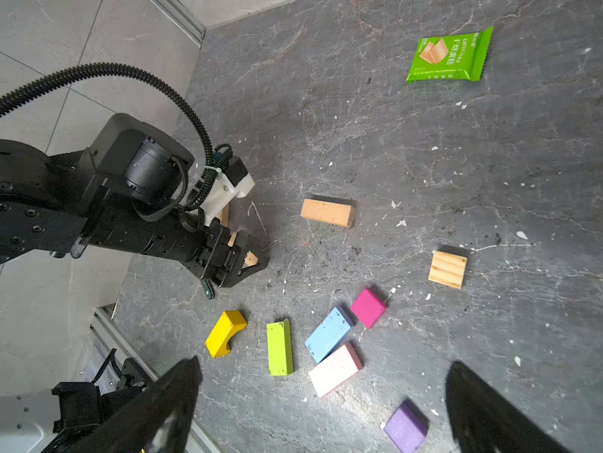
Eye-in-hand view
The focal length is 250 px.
If this photo were cropped to just its right half, would most of the small tan cube at column 449, row 265 survive the crop? -> Yes
Which edge of the image, left or right, should be trimmed inward to remove the pink bar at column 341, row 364 while keeping the green snack packet at column 449, row 57? -> Left
During a right-to-left gripper sweep in the camera's view, is the small tan cube at column 449, row 265 reached before or after the gripper's present spot? -> Before
Would the left-right distance between the green snack packet at column 449, row 57 and the pink bar start shrinking if the green snack packet at column 449, row 57 rolled toward the left of the picture? -> Yes
